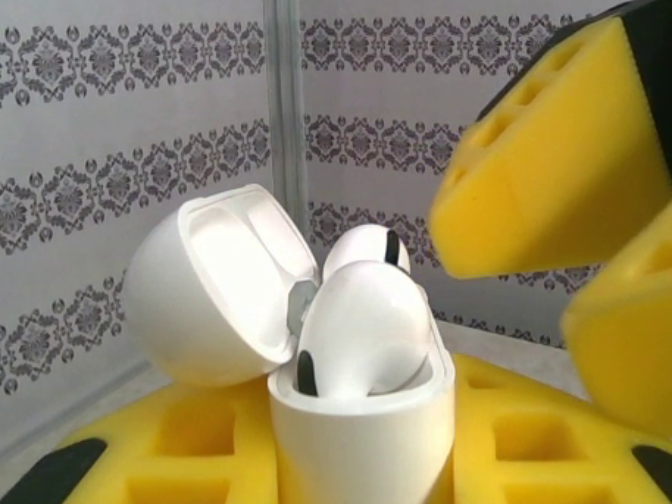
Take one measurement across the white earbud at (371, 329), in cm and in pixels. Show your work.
Actual size ≈ 1.5 cm
Endpoints: (302, 329), (430, 329)
Apparent size = 430 - 302 = 128 px
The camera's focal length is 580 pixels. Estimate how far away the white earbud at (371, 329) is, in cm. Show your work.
Distance = focal length · actual size / apparent size = 580 · 1.5 / 128 = 6.8 cm
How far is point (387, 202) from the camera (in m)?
0.81
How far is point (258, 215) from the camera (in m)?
0.09
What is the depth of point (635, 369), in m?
0.06
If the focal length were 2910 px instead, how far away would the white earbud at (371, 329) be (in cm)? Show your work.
Distance = focal length · actual size / apparent size = 2910 · 1.5 / 128 = 34.1 cm
